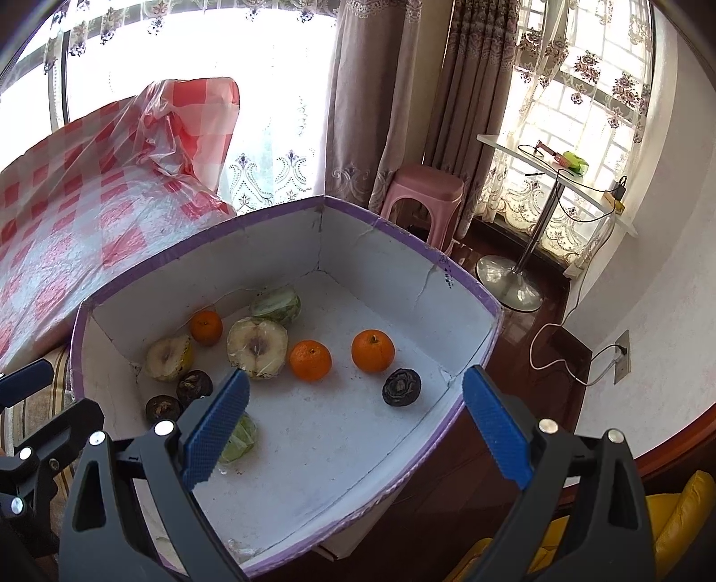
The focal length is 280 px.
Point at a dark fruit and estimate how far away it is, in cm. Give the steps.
Position in the image: (401, 388)
Edge pixels: (399, 406), (404, 368)
Span in pixels = sqrt((404 - 399)^2 + (406 - 368)^2) = 38 px
Actual span ≈ 3.6 cm
Depth = focal length * actual span / span in pixels = 280 * 3.6 / 38 = 26.5 cm
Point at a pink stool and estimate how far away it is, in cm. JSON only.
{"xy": [438, 190], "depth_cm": 97.7}
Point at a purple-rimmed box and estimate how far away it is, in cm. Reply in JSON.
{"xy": [331, 449], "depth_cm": 22.1}
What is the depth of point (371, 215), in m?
0.289
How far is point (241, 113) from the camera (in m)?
0.758
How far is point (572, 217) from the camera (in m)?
1.191
